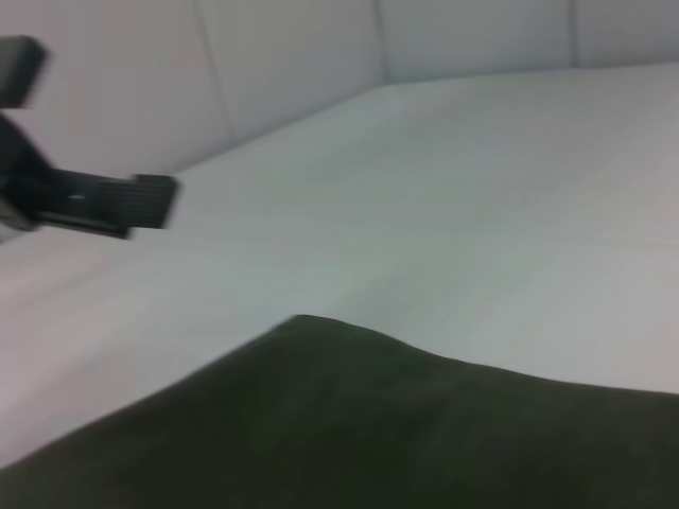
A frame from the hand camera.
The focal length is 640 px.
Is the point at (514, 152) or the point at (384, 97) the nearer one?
point at (514, 152)

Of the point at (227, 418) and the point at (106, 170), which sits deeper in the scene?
point at (106, 170)

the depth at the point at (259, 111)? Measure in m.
1.024

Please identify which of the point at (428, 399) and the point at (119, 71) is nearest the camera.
point at (428, 399)

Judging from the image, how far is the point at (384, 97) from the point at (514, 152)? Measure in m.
0.471

